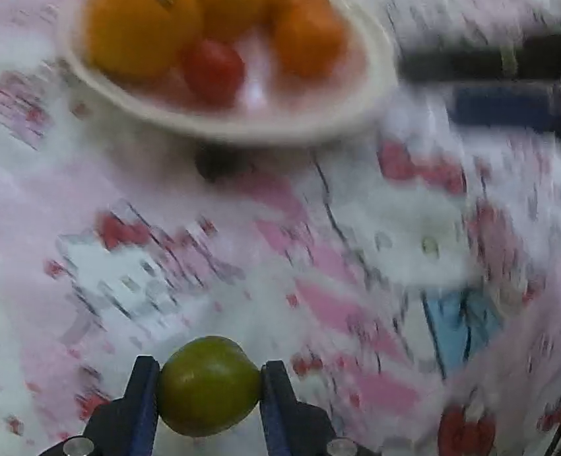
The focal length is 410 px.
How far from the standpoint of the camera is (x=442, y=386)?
0.532 feet

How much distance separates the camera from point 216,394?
10.5 cm

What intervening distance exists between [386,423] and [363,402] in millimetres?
14

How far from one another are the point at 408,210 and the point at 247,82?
114 millimetres

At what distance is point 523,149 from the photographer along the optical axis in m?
0.255

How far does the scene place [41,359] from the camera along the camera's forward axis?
0.127 meters

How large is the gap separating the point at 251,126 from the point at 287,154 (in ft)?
0.126

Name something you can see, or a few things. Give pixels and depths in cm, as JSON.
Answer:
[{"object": "green fruit", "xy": [209, 394], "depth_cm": 10.5}]

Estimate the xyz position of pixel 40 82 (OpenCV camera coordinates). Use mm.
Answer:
(-123, -81, 180)

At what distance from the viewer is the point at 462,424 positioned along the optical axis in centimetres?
16.0

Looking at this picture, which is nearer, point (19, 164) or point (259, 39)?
point (19, 164)

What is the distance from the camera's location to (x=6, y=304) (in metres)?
0.131

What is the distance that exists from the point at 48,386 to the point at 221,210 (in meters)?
0.109

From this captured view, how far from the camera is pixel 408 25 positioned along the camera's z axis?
297 millimetres

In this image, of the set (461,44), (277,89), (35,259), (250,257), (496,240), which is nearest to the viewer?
(461,44)

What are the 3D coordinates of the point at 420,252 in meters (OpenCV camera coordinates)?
(0.071, 0.011, 0.197)

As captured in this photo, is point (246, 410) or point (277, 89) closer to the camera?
point (246, 410)

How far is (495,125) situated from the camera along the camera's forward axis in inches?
6.85
